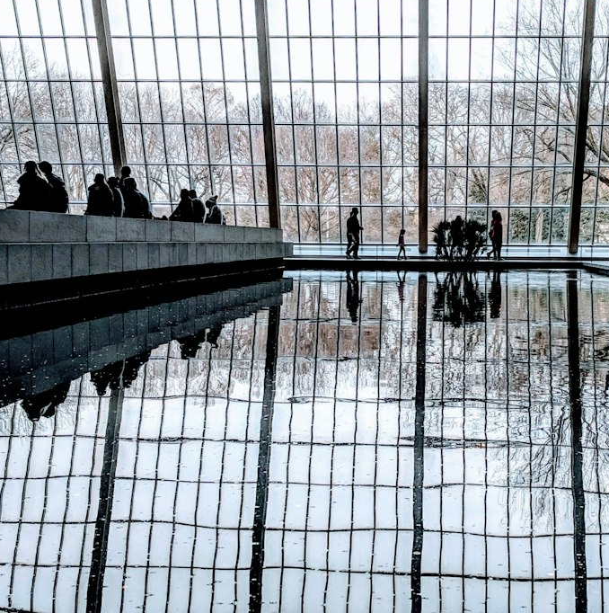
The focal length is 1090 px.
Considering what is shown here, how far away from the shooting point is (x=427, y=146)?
108 ft

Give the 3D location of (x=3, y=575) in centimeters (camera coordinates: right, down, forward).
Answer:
(-85, 76, 303)

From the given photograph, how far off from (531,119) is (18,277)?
24644mm

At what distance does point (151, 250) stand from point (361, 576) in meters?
15.3

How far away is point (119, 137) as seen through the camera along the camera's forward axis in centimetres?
3205

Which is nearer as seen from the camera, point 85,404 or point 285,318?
point 85,404

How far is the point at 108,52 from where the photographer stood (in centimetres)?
3031

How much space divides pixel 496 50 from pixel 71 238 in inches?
849

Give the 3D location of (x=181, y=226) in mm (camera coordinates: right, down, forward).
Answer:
(-2304, -1494, 20316)

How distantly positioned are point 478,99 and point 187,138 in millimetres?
8997

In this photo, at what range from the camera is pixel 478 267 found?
30.9 m

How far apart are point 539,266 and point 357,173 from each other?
263 inches

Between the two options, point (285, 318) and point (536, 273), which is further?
point (536, 273)

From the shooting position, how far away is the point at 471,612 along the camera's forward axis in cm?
282

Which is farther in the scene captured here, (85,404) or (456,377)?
(456,377)

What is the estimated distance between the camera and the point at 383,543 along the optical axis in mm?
3429

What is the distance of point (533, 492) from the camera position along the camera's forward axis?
4104mm

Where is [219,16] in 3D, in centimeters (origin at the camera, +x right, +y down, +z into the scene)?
(-247, -843, 3144)

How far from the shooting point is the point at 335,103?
33.5 metres

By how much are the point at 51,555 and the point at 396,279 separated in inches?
806

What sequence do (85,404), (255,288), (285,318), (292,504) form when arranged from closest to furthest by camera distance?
(292,504) → (85,404) → (285,318) → (255,288)

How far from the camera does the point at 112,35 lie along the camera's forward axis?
31517 mm

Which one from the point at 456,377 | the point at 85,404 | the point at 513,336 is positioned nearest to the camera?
the point at 85,404
